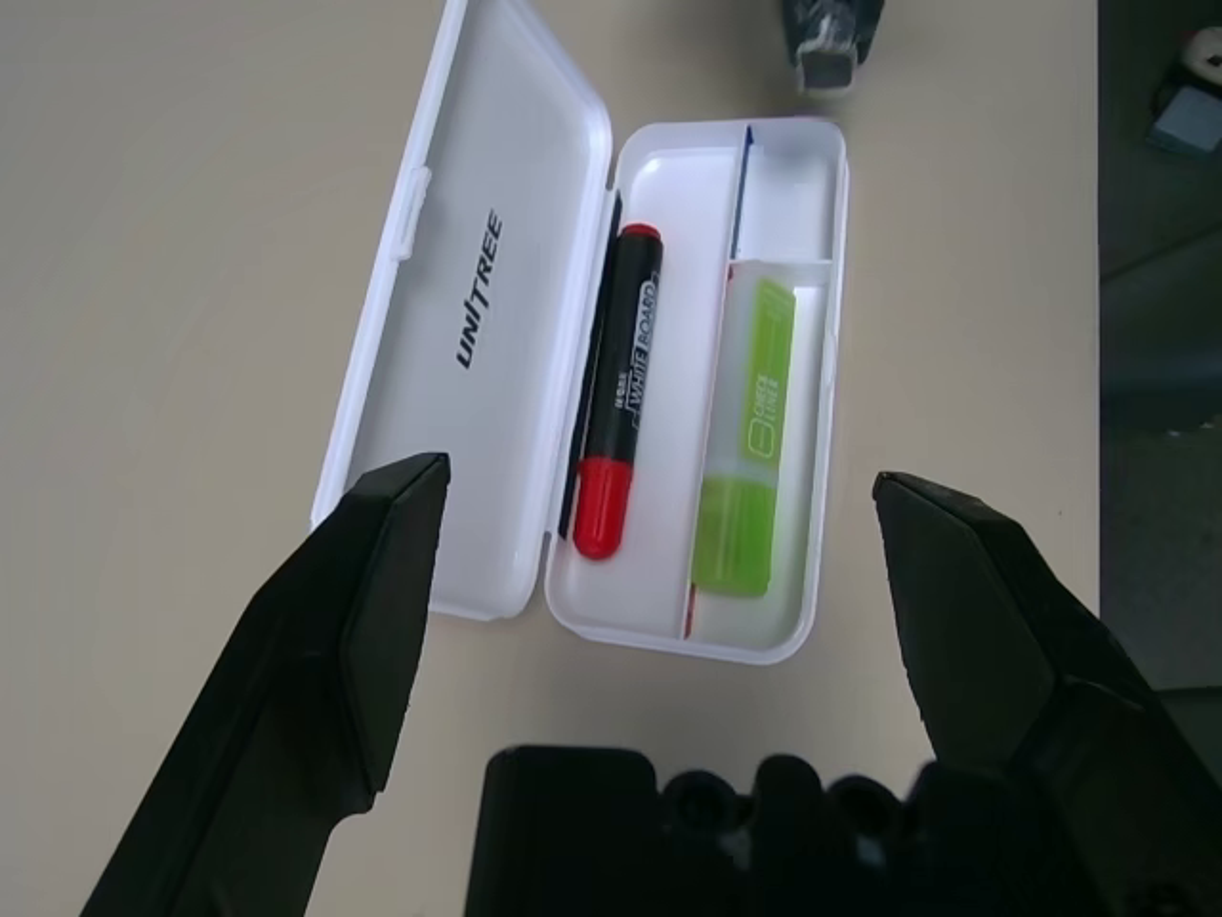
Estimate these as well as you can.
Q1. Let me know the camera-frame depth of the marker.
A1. The depth is 26.4 cm.

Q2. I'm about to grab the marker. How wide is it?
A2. Just about 1.7 cm.

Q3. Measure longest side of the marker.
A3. Best guess, 12.6 cm.

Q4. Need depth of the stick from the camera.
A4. Close to 24.3 cm.

